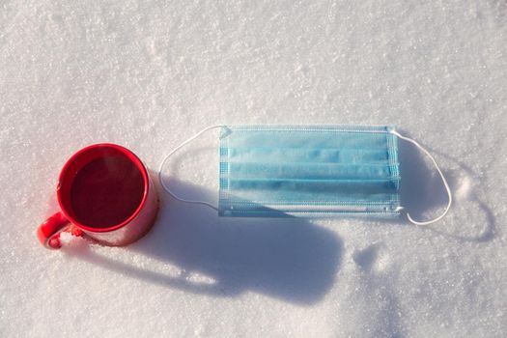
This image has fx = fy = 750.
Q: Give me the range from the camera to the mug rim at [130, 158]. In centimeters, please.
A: 66.1
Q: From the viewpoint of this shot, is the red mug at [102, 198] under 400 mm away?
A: Nope
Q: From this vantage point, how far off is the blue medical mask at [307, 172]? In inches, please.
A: 28.5
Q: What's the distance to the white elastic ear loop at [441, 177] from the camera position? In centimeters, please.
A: 73.5
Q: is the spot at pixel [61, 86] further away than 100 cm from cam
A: Nope
